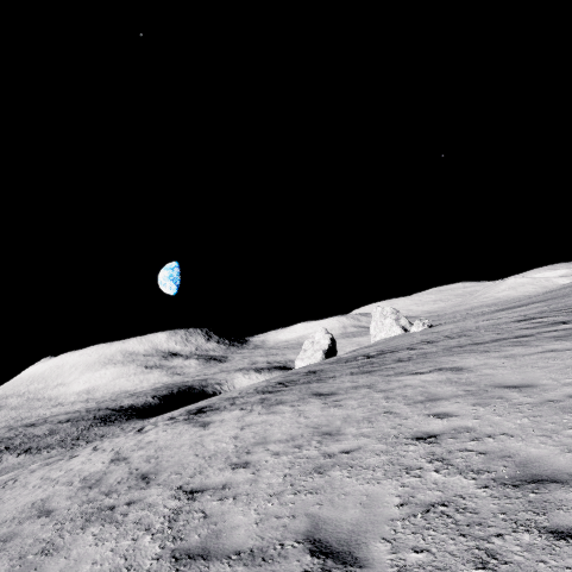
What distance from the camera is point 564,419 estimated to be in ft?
18.1

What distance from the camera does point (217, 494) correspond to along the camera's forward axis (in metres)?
6.17

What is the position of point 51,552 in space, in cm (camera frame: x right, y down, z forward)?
(-355, 411, 563)

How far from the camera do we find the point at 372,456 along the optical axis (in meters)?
6.06

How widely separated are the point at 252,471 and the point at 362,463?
84.7 inches

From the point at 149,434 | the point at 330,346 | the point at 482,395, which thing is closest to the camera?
the point at 482,395

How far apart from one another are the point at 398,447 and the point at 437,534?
8.29 feet

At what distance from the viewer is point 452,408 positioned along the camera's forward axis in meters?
7.31

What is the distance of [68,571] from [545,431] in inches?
272

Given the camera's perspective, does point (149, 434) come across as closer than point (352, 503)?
No

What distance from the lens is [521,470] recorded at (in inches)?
173

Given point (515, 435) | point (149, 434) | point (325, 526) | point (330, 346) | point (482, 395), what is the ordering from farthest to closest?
point (330, 346) → point (149, 434) → point (482, 395) → point (515, 435) → point (325, 526)

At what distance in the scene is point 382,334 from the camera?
57622mm

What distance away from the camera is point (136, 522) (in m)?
5.85

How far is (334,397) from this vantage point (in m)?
11.2

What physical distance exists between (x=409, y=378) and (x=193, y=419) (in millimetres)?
8832

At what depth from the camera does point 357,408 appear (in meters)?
9.23

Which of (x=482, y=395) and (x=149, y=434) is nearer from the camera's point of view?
(x=482, y=395)

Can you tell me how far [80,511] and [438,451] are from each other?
266 inches

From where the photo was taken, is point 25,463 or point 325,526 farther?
point 25,463

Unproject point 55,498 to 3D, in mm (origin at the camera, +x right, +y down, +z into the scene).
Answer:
(-5273, 4966, 8584)

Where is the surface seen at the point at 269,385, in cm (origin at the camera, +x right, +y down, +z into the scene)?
(-80, 524, 1897)

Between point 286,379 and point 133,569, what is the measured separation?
51.7 ft
